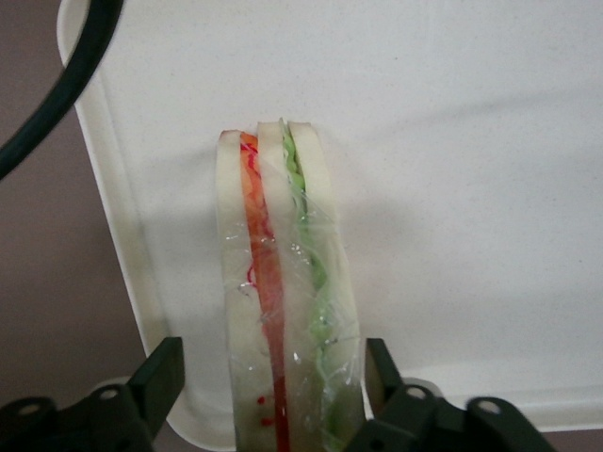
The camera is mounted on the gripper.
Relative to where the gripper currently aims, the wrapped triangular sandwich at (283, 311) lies 0.004 m right and 0.028 m up.
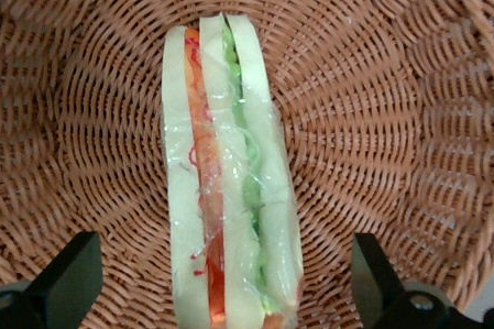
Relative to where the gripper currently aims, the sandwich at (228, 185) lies 0.001 m left and 0.017 m up.
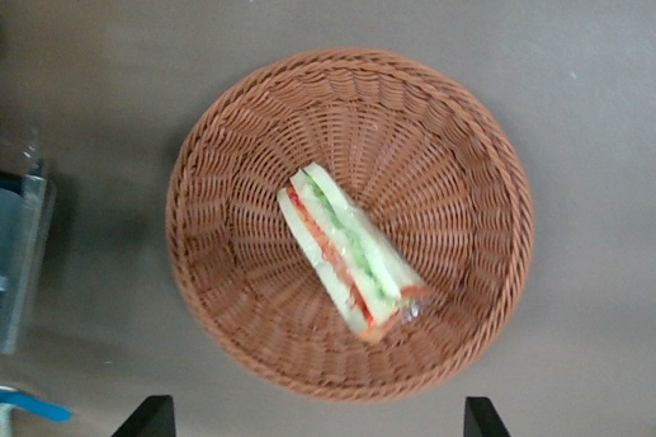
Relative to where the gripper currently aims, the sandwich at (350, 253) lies 0.007 m right and 0.014 m up.
